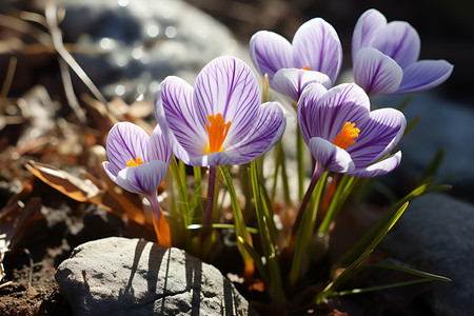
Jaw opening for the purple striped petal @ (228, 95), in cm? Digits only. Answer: 2.4
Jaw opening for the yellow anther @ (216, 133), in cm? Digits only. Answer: 0.7
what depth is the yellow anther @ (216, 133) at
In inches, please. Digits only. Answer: 10.4
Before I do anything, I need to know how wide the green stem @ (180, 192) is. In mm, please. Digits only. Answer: 4
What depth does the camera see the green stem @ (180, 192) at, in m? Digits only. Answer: 0.288
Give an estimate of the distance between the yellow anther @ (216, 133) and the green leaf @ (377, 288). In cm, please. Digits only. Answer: 9.4
